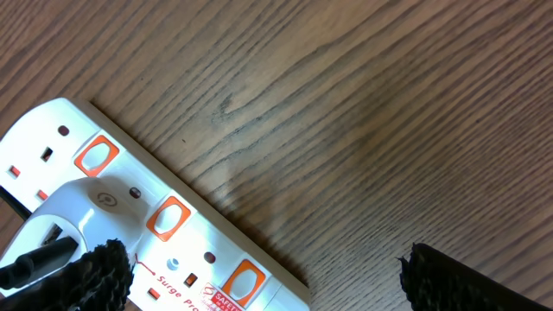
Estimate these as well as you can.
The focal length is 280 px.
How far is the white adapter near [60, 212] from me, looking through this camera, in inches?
I'd estimate 4.8 inches.
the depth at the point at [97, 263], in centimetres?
Its depth is about 7.6 centimetres.
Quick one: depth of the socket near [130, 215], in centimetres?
13.6 centimetres.
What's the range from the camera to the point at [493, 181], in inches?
It's roughly 6.0 inches from the lens.
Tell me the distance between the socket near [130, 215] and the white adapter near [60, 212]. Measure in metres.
Close to 0.028 metres.
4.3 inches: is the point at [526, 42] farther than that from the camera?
Yes.
